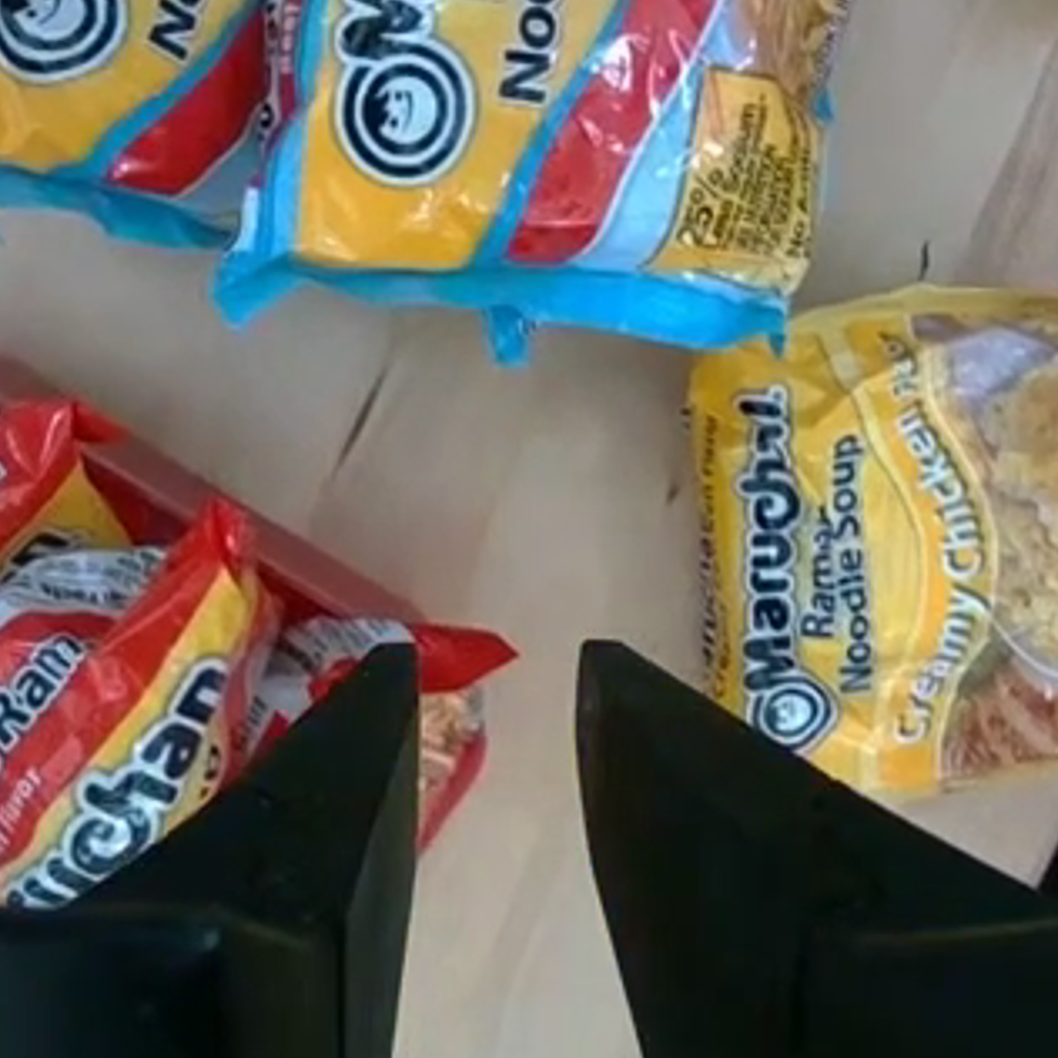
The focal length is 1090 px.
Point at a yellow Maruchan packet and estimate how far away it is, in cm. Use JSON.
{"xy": [912, 450], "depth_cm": 26.5}
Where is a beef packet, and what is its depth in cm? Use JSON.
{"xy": [41, 748], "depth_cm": 17.1}
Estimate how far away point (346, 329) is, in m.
0.300
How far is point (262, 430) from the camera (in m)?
0.305
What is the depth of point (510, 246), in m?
0.193
